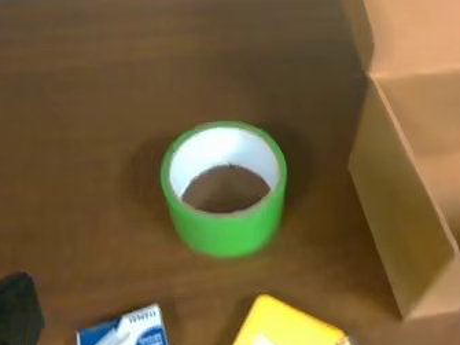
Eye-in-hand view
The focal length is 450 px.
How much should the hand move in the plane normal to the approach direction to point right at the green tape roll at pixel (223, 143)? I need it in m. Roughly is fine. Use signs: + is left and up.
[0.03, -0.09]
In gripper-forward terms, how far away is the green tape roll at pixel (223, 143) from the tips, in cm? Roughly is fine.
25
